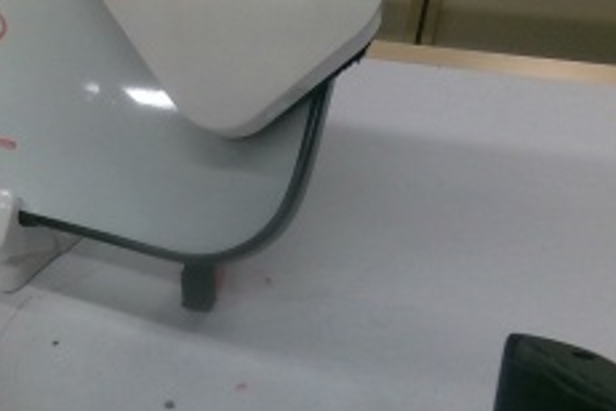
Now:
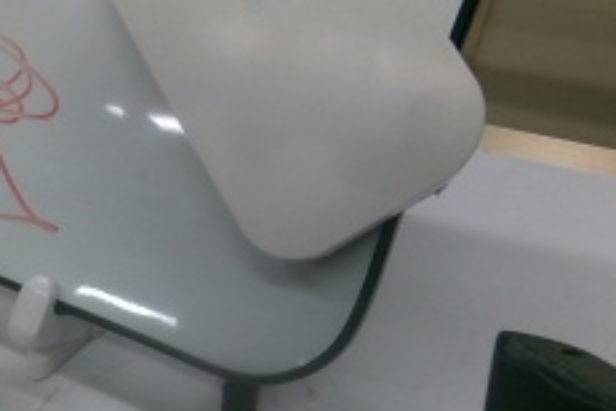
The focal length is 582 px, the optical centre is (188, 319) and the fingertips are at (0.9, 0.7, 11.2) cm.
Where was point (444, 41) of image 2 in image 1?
out of view
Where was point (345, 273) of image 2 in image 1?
[281, 150]
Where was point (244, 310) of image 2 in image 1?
[192, 196]
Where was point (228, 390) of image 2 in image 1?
[186, 278]
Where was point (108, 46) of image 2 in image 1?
out of view
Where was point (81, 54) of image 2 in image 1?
out of view
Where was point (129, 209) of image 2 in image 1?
[80, 117]
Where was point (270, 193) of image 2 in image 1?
[202, 73]
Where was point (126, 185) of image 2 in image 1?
[75, 94]
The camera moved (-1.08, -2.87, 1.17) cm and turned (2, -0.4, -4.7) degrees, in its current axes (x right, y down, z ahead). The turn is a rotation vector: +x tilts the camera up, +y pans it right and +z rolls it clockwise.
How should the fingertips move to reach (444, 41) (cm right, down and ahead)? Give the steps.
Match in image 1: out of view, so can't triangulate
Estimated depth ≈ 13.7 cm
Right of the camera = (x - centre x) * depth / focal length = (444 - 188) * 13.7 / 582 = 6.0 cm
Down from the camera = (y - centre y) * depth / focal length = (41 - 319) * 13.7 / 582 = -6.5 cm
From the fingertips = (right, down, depth) - fingertips = (6.0, -6.5, 13.7) - (0.9, 0.7, 11.2) = (5.1, -7.2, 2.5) cm
Would closing now pinch that exact spot? no
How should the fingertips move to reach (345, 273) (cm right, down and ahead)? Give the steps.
Match in image 1: (281, 150)
Lens distortion: small
Corrected for the turn = (281, 150) rotated by (-2, 0.4, 4.7) degrees = (297, 180)
Parallax in y = 180 - 273 = -93 px
Pixels from centre = 180 - 319 = -139 px
Depth = (focal length * move down - pixels from centre * move ahead) / parallax = (582 * (-2.87) - (-139) * 1.17) / (-93) = (-1670.34 - (-162.63)) / (-93) = -1507.71 / (-93) = 16.2 cm
Right of the camera = (x - centre x) * depth / focal length = (345 - 188) * 16.2 / 582 = 4.4 cm
Down from the camera = (y - centre y) * depth / focal length = (273 - 319) * 16.2 / 582 = -1.3 cm
From the fingertips = (right, down, depth) - fingertips = (4.4, -1.3, 16.2) - (0.9, 0.7, 11.2) = (3.5, -2.0, 5.0) cm
Would closing now pinch that exact spot? no
